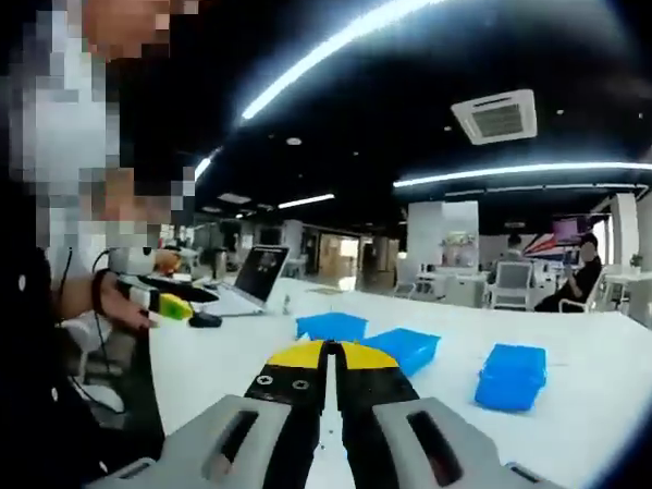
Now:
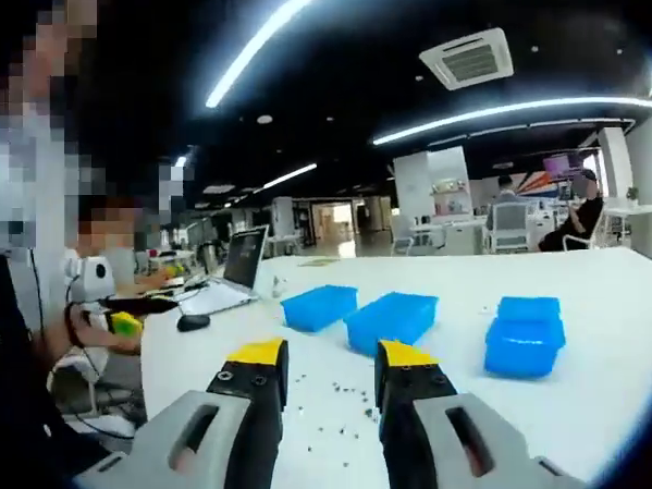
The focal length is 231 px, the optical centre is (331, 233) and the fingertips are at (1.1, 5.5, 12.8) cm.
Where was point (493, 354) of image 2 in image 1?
[483, 389]
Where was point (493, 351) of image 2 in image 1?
[484, 386]
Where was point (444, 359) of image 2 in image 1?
[439, 389]
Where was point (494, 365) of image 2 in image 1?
[483, 398]
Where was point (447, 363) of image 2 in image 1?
[442, 392]
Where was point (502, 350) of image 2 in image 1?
[491, 385]
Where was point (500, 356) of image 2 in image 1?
[489, 391]
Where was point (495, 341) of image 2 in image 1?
[486, 378]
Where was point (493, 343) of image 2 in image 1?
[484, 379]
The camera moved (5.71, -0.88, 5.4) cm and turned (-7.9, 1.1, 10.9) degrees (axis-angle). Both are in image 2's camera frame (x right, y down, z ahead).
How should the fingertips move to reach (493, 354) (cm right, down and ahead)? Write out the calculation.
Match in image 1: (483, 389)
Lens distortion: too large to triangulate
Depth by eye ≈ 21.5 cm
Right of the camera ≈ 21.4 cm
Down from the camera ≈ 15.9 cm
From the fingertips = (right, down, depth) - fingertips = (21.4, 15.9, 21.5) - (1.1, 5.5, 12.8) = (20.3, 10.4, 8.7) cm
If I closed now, would that point be between the fingertips? no
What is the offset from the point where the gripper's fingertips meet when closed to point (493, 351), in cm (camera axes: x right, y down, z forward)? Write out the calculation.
Match in image 1: (484, 386)
Lens distortion: too large to triangulate
Depth by eye ≈ 21.5 cm
Right of the camera ≈ 21.2 cm
Down from the camera ≈ 15.3 cm
From the fingertips = (right, down, depth) - fingertips = (21.2, 15.3, 21.5) - (1.1, 5.5, 12.8) = (20.1, 9.8, 8.7) cm
If I closed now, would that point be between the fingertips? no
